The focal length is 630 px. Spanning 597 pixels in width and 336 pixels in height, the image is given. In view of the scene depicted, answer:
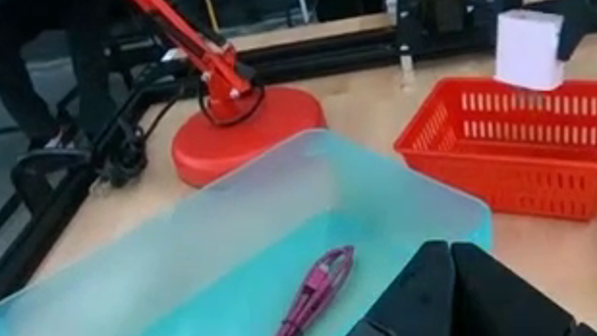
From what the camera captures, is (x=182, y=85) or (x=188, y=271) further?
(x=182, y=85)

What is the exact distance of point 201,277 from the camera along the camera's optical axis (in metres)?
0.460

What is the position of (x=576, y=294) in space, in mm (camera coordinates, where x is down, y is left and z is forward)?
(78, -169, 360)

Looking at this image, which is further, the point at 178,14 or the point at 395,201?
the point at 178,14

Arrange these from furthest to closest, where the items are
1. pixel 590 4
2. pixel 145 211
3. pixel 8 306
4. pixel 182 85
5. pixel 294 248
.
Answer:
pixel 182 85 > pixel 145 211 > pixel 294 248 > pixel 8 306 > pixel 590 4

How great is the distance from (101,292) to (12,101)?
2.407 metres

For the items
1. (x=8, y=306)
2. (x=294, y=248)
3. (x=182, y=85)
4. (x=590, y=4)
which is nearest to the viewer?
(x=590, y=4)

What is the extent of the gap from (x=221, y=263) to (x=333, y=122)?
214 millimetres

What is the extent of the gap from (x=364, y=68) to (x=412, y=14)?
8.5 centimetres

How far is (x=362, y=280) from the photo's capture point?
422mm

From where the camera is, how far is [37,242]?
1.785 feet

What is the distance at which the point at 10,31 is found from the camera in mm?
2512

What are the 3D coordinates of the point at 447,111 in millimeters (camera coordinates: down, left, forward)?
(-48, -127, 521)

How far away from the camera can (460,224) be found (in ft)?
1.226

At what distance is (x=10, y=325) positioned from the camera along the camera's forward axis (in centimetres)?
39.2

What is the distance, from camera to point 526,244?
407 mm

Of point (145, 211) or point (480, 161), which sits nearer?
point (480, 161)

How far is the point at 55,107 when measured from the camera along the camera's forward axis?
9.349ft

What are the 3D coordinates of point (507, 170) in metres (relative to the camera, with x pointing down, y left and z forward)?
(0.002, -0.141, 0.408)

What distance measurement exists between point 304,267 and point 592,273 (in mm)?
196

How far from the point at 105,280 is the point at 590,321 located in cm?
30.1

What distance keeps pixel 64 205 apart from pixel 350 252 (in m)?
0.286

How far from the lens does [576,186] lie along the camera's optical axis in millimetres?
389
